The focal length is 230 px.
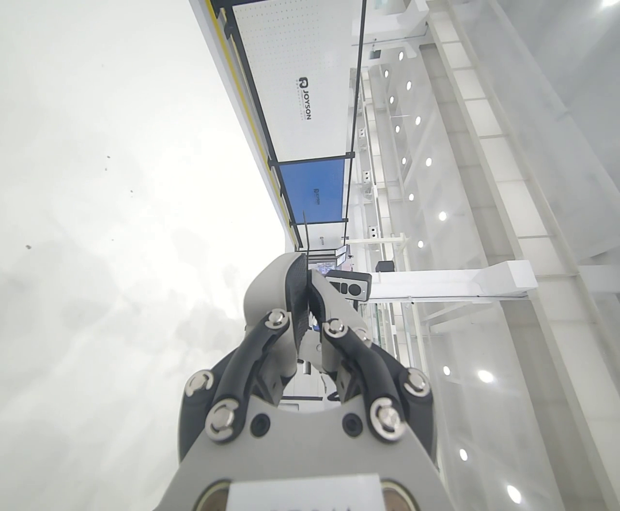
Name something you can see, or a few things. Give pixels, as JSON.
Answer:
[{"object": "thin black zip tie", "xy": [308, 245]}]

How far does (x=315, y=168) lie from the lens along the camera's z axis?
101.50 inches

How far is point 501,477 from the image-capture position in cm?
291.0

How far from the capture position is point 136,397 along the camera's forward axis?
0.633 feet

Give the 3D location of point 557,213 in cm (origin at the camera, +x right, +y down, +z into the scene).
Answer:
(349.7, -79.9, 296.4)

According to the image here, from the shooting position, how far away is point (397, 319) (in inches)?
217.53

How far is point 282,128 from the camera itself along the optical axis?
2.150 meters

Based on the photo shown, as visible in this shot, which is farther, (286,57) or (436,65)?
(436,65)

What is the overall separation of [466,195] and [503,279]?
1.900m

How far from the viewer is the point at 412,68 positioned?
17.879 feet

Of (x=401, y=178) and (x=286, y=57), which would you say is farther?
(x=401, y=178)

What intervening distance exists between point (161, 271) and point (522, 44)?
18.821 feet

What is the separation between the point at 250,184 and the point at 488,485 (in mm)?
5128

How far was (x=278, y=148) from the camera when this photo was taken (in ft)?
7.719

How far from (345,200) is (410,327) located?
3798 mm

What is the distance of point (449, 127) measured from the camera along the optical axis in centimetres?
469.9

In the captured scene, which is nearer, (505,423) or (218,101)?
(218,101)

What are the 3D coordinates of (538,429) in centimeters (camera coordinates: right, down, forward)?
(288.8, 198.8, 259.7)
